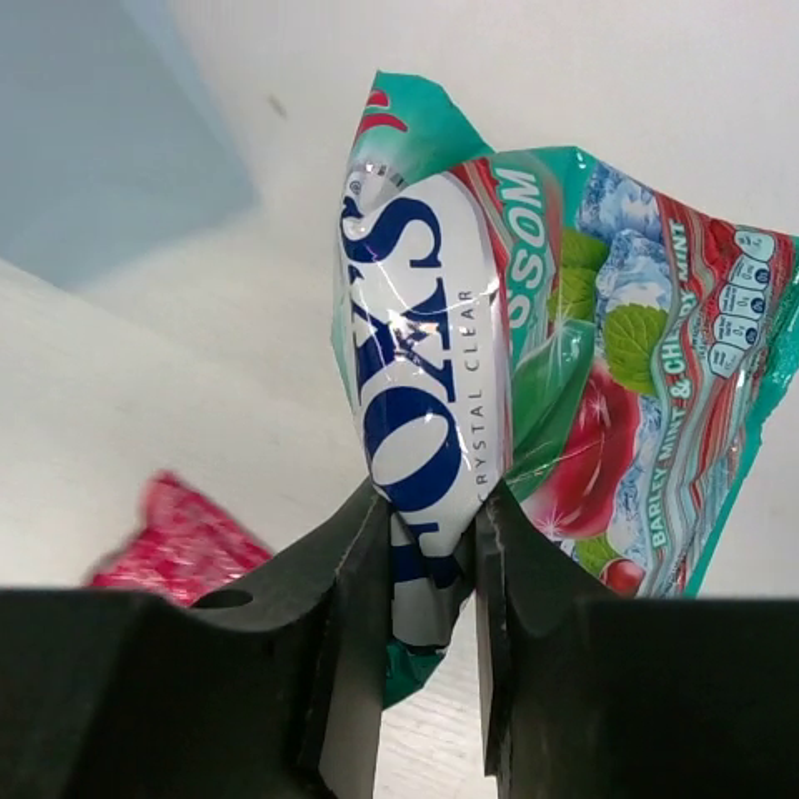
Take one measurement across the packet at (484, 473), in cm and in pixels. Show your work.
Physical size ≈ 12.3 cm
Edges: (392, 699), (609, 167)
Size in the image = √((609 − 392)² + (699 − 167)²) = 575 px
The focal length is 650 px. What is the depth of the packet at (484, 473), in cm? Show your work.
Distance from the camera = focal length × physical size ÷ size in the image = 650 × 12.3 ÷ 575 = 13.9 cm
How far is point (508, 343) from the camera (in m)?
0.123
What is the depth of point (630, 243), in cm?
15.3
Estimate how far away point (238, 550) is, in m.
0.327
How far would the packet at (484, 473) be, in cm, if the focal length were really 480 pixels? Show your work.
Distance from the camera = focal length × physical size ÷ size in the image = 480 × 12.3 ÷ 575 = 10.3 cm
